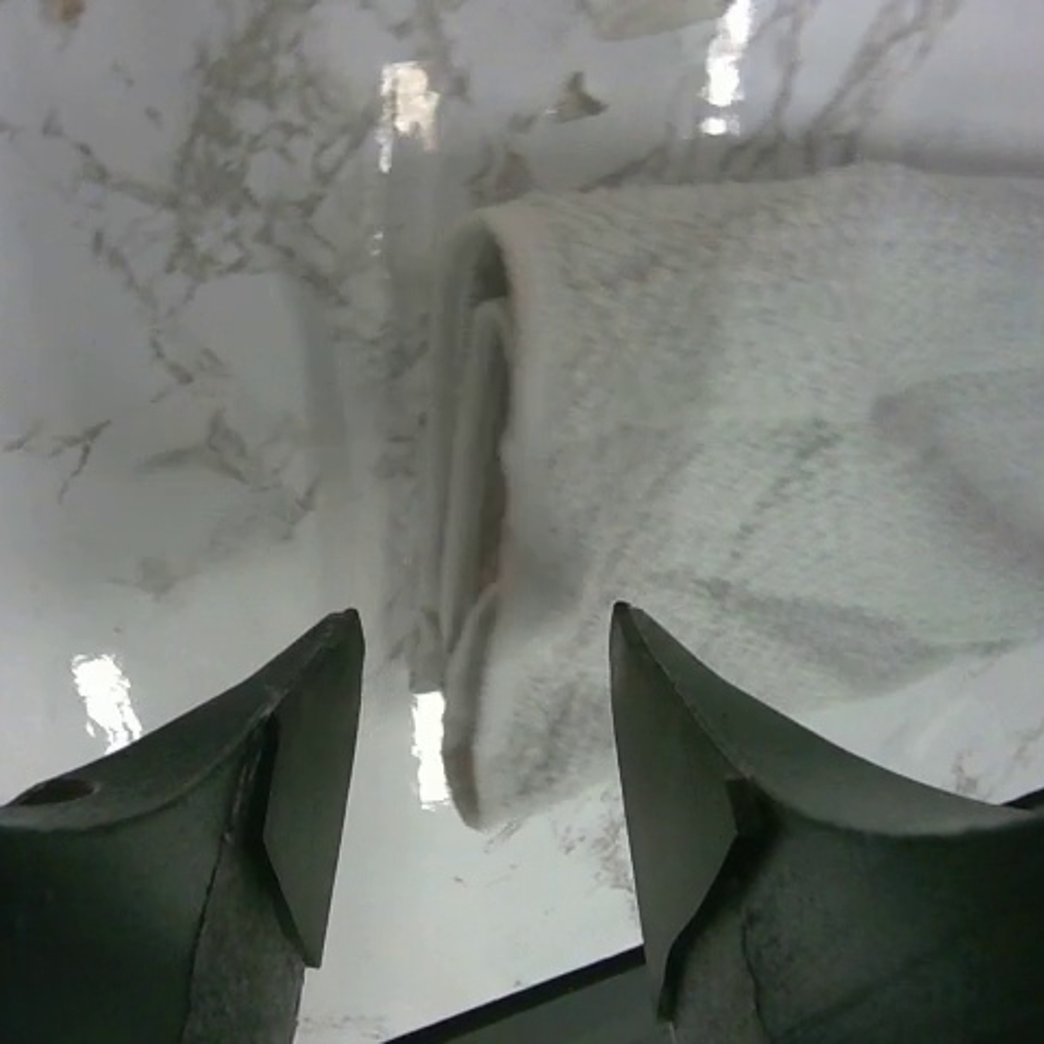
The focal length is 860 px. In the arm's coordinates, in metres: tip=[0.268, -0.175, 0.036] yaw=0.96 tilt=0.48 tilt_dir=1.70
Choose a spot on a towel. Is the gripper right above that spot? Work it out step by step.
Towel: pixel (842, 418)
Going straight down, the gripper lands at: (474, 618)
Gap right in the image ≈ 0.076 m
Gap up in the image ≈ 0.025 m
Image right, in the arm's axes = (cos(yaw), sin(yaw)) = (cos(0.96), sin(0.96)) = (0.574, 0.819)
Image up, in the arm's axes = (-sin(yaw), cos(yaw)) = (-0.819, 0.574)
Move = gap right × image right + gap up × image up = 0.076 × (0.574, 0.819) + 0.025 × (-0.819, 0.574) = (0.023, 0.077) m
Target = tip + move = (0.268, -0.175) + (0.023, 0.077) = (0.291, -0.098) m
Distance to move = √(0.023² + 0.077²) = 0.080 m
Lined up (within 0.02 m)? 0.080 ≥ 0.02, so no
